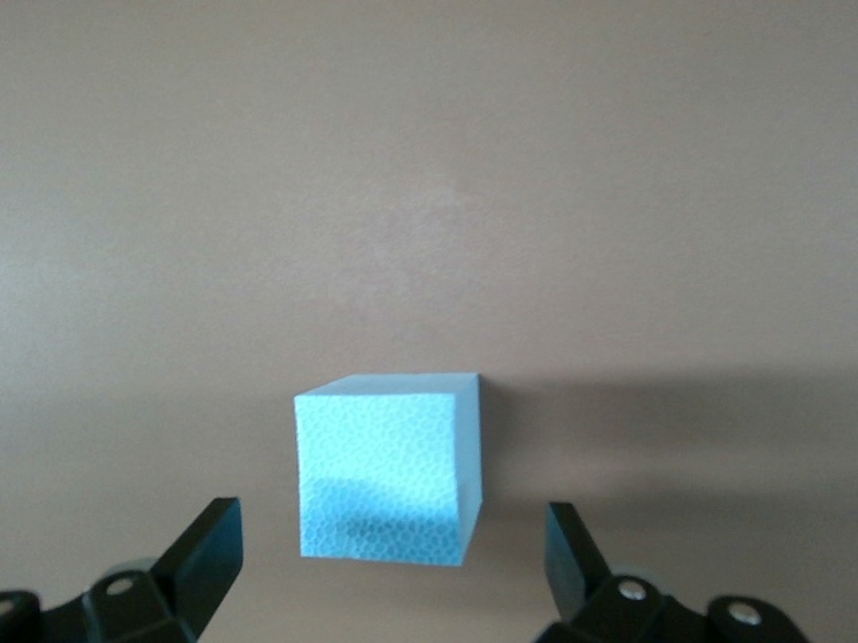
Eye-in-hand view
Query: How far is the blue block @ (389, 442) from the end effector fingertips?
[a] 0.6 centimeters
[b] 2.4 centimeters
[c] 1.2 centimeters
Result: [b] 2.4 centimeters
